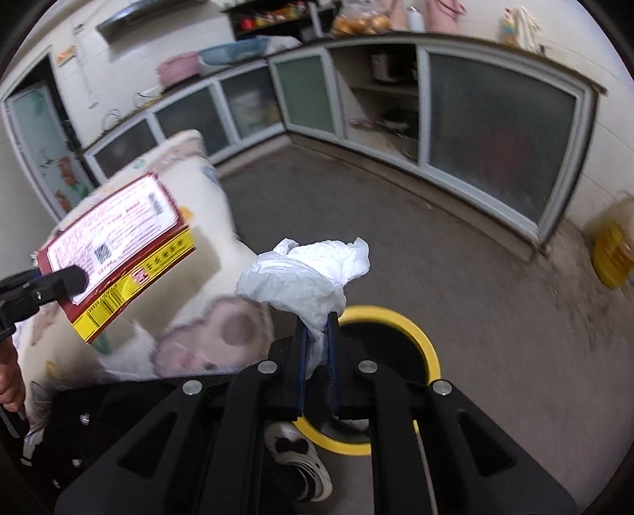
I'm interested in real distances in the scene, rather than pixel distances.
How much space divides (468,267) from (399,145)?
724 millimetres

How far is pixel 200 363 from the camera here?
262 millimetres

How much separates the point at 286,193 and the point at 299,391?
4.155ft

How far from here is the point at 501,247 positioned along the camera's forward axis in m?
0.782

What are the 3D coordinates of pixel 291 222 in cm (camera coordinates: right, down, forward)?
(-11.5, -16.4, 109.7)

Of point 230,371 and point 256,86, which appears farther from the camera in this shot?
point 256,86

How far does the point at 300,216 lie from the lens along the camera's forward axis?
3.639ft

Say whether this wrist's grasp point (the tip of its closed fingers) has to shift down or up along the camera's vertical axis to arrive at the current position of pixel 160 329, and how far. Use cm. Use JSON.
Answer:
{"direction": "down", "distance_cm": 4.5}

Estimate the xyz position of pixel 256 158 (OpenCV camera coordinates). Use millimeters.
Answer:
(-441, -734, 1659)

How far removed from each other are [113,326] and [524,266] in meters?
1.164

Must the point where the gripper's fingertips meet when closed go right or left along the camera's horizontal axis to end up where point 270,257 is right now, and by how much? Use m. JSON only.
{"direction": "left", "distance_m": 0.028}

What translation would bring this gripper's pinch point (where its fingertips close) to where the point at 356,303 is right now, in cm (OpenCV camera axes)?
(12.4, 10.8, 64.1)

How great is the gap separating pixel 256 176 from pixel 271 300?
4.896 ft

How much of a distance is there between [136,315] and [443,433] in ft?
0.976

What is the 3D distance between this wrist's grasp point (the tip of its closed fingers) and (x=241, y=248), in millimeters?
180

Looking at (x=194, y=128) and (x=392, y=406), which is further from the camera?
(x=194, y=128)

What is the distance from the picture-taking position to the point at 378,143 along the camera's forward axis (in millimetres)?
1179

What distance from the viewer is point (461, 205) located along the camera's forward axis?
34.31 inches

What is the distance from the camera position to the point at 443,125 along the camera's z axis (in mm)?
734

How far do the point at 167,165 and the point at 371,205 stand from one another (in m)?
0.847

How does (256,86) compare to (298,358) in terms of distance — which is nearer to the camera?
(298,358)

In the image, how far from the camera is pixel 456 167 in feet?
2.653

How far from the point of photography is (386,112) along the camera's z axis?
51.08 inches

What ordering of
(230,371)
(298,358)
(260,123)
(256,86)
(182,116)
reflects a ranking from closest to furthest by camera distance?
1. (298,358)
2. (230,371)
3. (182,116)
4. (256,86)
5. (260,123)

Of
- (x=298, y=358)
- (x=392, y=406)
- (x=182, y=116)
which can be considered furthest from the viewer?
(x=182, y=116)

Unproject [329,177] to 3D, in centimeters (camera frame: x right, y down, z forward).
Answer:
(6.7, -44.4, 129.0)

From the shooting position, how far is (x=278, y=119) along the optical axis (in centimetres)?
161.8
